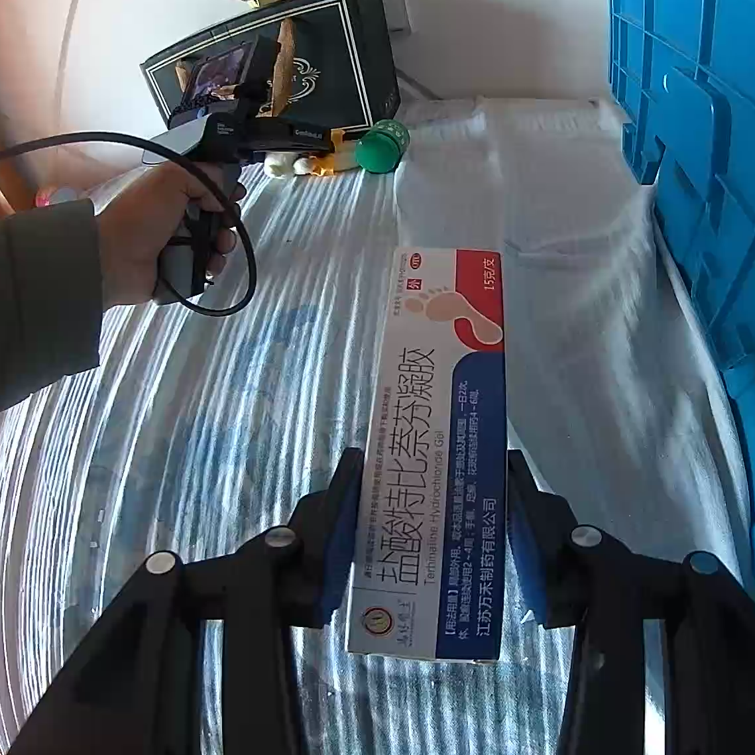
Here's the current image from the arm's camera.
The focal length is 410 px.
Give me the width of the box at (427, 569), please. Report lengths in cm. Number only. 4
